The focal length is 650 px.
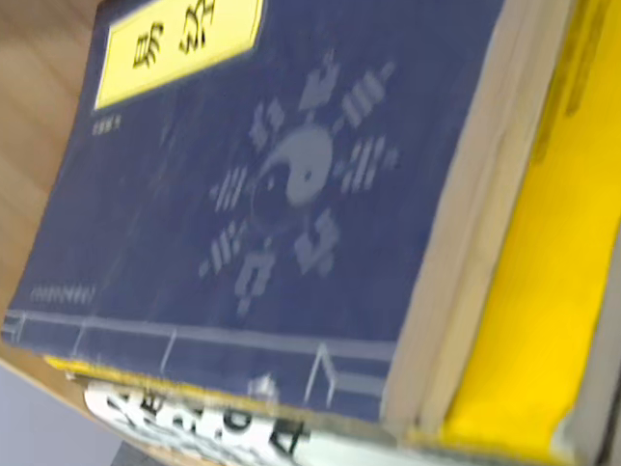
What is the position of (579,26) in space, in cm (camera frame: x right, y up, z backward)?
(5.4, 3.8, -14.5)

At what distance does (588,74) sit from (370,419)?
78 mm

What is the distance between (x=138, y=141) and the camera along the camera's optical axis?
0.214 meters

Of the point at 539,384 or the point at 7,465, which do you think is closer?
the point at 539,384

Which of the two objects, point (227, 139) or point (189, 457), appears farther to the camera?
point (189, 457)

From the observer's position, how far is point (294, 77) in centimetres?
16.7

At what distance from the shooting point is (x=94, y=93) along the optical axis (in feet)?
0.837

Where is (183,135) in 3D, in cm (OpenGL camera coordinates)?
(-3.8, 2.6, -19.5)

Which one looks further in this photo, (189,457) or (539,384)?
(189,457)

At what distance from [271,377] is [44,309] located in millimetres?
123

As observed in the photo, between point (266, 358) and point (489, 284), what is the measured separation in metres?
0.046

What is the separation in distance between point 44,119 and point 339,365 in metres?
0.199

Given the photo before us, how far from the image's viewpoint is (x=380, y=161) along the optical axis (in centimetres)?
13.5

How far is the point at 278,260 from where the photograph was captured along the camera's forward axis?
144 millimetres

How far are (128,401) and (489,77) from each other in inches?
6.58

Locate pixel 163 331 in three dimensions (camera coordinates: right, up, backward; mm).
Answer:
(-39, -24, -165)

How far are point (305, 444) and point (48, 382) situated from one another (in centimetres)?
13.7

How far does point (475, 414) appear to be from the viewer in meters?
0.115

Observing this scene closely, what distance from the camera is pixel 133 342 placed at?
17.2cm

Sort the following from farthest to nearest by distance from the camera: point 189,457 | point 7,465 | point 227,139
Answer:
point 7,465, point 189,457, point 227,139

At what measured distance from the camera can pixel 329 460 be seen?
165 mm

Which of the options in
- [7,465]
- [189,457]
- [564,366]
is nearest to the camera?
[564,366]

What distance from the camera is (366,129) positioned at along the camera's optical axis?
142 millimetres
